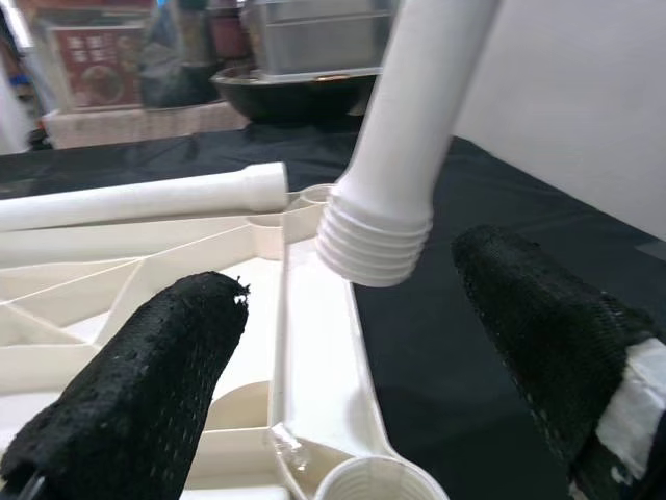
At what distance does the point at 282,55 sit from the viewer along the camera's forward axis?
29.90 inches

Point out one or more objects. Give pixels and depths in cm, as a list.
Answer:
- open corner socket [374,482]: 17.4 cm

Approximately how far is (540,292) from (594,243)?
35.6 centimetres

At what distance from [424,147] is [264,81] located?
68.5 cm

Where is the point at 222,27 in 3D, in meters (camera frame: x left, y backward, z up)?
(0.287, -1.051, 0.557)

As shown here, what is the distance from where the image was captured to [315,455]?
172 millimetres

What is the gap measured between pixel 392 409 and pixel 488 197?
316 mm

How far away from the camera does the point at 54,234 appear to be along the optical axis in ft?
1.180

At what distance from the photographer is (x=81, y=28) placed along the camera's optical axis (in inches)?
36.63

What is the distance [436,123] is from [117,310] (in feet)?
0.778

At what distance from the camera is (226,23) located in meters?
1.056

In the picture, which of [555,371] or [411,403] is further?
[411,403]

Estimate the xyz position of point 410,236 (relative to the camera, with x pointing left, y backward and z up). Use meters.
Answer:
(-0.030, -0.177, 0.006)

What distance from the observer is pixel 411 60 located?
5.88 inches

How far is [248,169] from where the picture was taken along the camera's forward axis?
1.337 feet

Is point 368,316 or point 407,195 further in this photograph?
point 368,316

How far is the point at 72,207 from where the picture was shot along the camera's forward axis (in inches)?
14.60

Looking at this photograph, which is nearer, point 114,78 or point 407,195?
point 407,195
